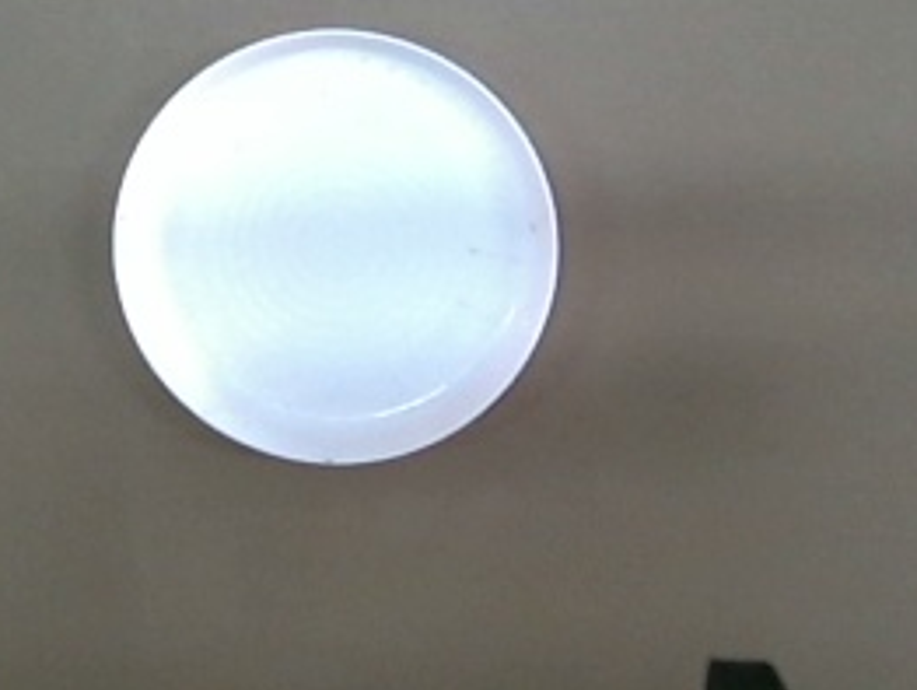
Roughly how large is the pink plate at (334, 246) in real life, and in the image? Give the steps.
Real size ≈ 18.6 cm
Edges: (113, 246), (558, 246)
Apparent size = 558 − 113 = 445 px
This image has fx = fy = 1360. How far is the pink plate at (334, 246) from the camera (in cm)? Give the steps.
Depth = focal length × real size / apparent size = 1360 × 18.6 / 445 = 56.8 cm
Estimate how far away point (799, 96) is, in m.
0.572
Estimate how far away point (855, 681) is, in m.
0.616
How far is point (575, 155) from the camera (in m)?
0.576
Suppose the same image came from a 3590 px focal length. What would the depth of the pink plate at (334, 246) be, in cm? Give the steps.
Depth = focal length × real size / apparent size = 3590 × 18.6 / 445 = 150.1 cm
